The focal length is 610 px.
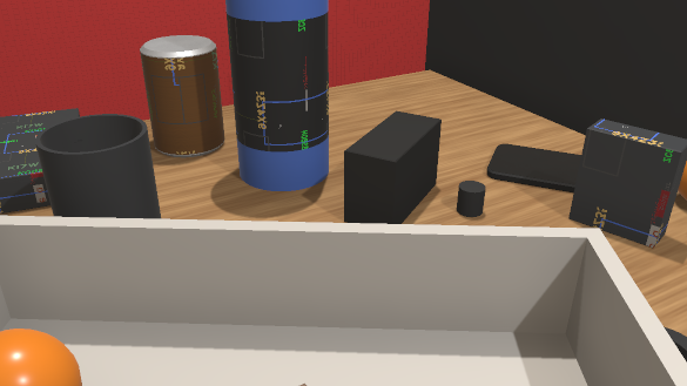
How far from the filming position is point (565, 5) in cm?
66.7

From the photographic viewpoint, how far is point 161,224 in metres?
0.365

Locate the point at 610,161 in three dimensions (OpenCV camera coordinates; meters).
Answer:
(0.209, -0.025, 0.479)

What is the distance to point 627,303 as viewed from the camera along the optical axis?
302 mm

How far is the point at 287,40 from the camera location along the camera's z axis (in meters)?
0.498

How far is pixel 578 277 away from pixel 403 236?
109 mm

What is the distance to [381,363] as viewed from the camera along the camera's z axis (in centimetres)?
36.5

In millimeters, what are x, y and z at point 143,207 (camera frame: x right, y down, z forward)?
(-139, 10, 424)

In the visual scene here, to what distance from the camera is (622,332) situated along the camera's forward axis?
12.01 inches

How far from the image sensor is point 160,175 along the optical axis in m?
0.591

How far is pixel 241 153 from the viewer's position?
567 millimetres

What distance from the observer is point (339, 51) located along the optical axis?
9.215 feet

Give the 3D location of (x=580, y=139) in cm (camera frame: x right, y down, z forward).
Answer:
(26.2, -6.0, 67.6)
